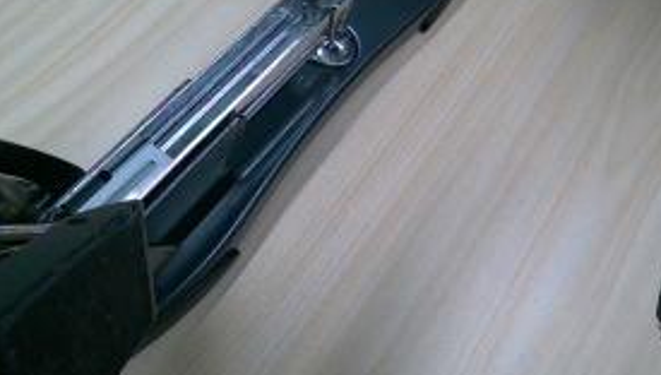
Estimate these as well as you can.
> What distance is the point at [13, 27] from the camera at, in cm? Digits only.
21.7
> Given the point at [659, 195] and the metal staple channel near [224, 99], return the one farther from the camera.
point at [659, 195]
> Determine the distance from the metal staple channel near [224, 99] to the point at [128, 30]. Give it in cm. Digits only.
8.5
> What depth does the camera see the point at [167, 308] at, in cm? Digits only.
16.5
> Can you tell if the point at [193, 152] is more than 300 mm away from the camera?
No.
